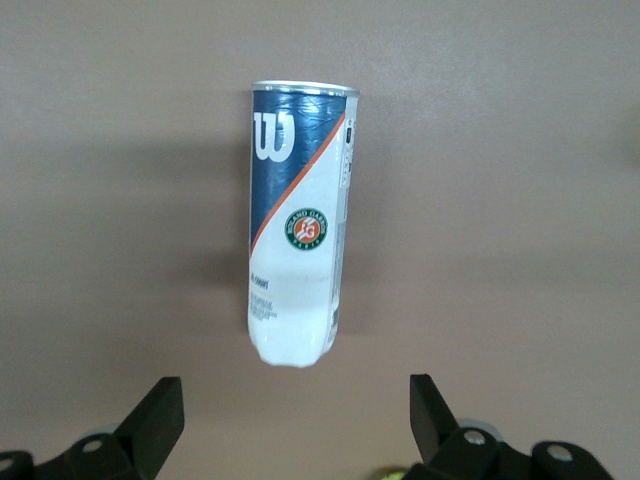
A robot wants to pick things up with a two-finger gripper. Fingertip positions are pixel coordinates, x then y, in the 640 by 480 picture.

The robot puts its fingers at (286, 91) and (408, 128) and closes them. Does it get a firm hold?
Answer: No

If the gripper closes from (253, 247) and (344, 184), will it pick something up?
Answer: No

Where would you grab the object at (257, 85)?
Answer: [[238, 227], [355, 234]]

